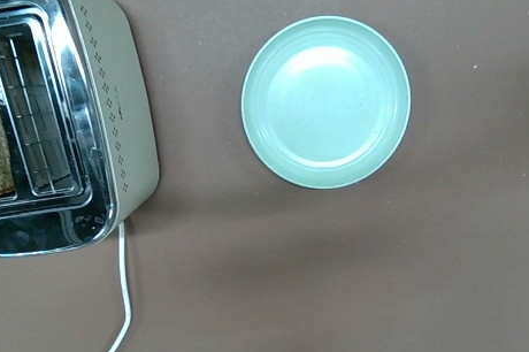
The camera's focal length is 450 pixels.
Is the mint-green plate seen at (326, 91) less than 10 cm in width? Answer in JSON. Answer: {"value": false}
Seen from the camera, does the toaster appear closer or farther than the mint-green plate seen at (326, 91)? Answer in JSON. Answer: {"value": "closer"}
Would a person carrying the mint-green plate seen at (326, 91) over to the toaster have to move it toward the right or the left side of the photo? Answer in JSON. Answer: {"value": "left"}
